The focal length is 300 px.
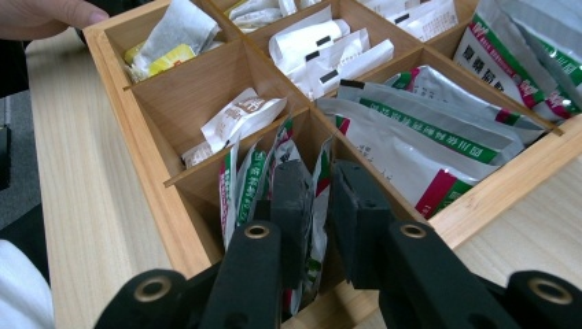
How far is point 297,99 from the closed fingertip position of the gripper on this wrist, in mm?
47

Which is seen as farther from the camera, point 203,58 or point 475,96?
point 203,58

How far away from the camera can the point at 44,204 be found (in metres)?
0.21

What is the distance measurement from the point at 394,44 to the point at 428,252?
136 mm

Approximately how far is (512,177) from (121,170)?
235mm

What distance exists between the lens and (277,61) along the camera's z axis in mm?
182

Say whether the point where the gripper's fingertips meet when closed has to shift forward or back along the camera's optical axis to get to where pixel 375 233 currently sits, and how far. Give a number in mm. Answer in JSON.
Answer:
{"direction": "back", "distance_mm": 40}

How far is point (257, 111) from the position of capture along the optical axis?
155mm

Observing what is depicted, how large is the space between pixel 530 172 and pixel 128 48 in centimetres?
23.8

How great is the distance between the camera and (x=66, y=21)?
0.23m

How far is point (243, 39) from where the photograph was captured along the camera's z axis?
17.0 cm

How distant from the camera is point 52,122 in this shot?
25.5 centimetres

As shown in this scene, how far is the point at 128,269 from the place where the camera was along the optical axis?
0.588 feet

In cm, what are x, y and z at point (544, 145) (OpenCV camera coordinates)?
(9.7, -0.7, 11.3)

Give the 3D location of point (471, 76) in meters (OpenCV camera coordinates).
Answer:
(0.084, -0.041, 0.137)

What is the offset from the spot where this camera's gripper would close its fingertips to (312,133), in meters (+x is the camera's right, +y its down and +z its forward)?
(0.002, -0.021, 0.030)

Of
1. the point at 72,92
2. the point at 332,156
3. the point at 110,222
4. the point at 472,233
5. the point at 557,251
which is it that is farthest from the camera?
the point at 72,92

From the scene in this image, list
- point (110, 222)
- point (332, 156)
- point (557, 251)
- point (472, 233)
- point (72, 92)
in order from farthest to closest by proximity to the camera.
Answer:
point (72, 92)
point (110, 222)
point (557, 251)
point (332, 156)
point (472, 233)

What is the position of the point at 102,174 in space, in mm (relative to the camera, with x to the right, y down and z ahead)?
(-139, 8, 219)

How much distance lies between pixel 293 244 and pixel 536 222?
0.565 feet

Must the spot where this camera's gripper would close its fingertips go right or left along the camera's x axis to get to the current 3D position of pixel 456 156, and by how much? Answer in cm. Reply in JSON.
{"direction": "right", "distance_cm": 5.4}

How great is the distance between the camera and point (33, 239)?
253mm

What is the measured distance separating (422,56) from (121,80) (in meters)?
0.16

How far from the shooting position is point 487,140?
0.12 metres

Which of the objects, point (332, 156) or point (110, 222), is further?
point (110, 222)

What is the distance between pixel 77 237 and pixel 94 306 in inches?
1.92
